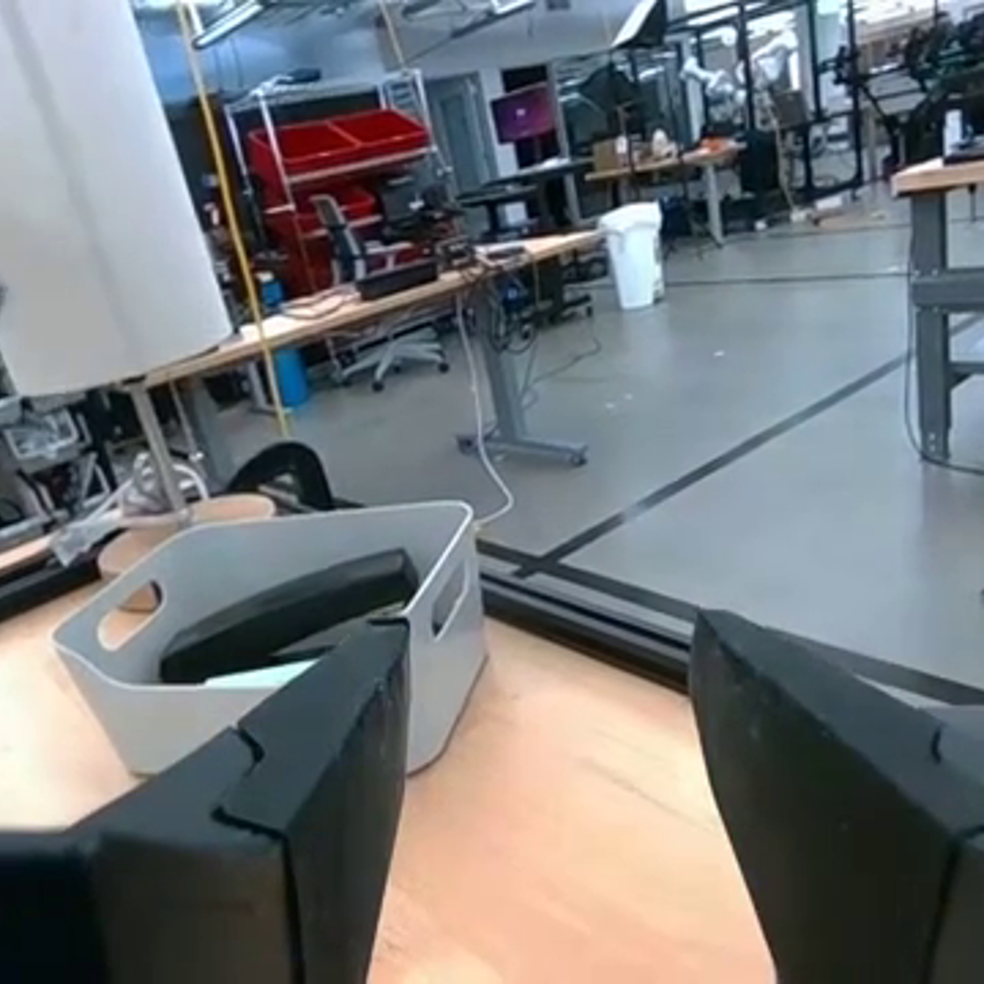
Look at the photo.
### The white bin at (220, 561): how far in front of the fingers, along the direction the hand points, in centimetres?
About 37.8 centimeters.

### Check: the white bin at (220, 561) lies to the left of the end effector? Reply YES or NO.
YES.

